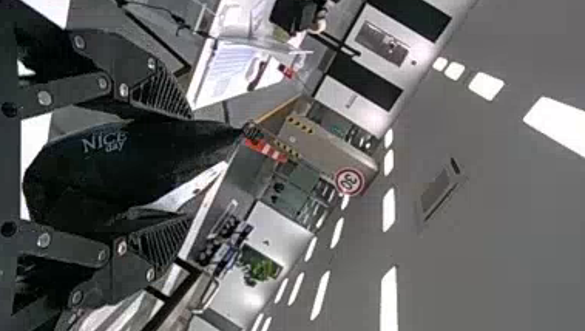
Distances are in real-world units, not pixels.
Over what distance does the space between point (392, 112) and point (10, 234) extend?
955.1cm

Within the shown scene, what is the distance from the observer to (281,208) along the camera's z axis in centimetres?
945.7

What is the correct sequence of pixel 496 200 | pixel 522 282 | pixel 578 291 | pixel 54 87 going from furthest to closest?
pixel 496 200 > pixel 522 282 > pixel 578 291 > pixel 54 87

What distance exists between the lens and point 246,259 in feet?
31.21

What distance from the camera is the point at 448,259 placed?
313.2 cm

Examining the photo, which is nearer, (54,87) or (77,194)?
(54,87)

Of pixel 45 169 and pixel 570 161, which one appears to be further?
pixel 570 161

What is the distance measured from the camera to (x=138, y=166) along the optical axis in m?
0.18

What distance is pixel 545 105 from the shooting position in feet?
9.76

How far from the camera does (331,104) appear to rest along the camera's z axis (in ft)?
30.11

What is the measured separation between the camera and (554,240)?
6.792 ft

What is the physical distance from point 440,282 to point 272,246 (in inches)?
278.93

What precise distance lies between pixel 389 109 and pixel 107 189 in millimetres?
9418

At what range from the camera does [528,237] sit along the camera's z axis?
2.29 metres

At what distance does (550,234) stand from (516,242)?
286 millimetres

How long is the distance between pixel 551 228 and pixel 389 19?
293.35 inches

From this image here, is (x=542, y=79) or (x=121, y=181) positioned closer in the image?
(x=121, y=181)

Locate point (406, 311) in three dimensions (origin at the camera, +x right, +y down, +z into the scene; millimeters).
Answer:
(1155, 1476, 3315)

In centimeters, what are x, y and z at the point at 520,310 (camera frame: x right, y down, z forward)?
(144.1, 91.2, 204.0)

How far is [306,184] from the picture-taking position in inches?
368.97

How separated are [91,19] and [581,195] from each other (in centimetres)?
298.3

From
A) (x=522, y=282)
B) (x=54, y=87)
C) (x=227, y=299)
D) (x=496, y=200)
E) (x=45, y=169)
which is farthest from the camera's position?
(x=227, y=299)

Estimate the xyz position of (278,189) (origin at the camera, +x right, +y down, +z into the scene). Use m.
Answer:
(-0.377, 0.666, 9.323)
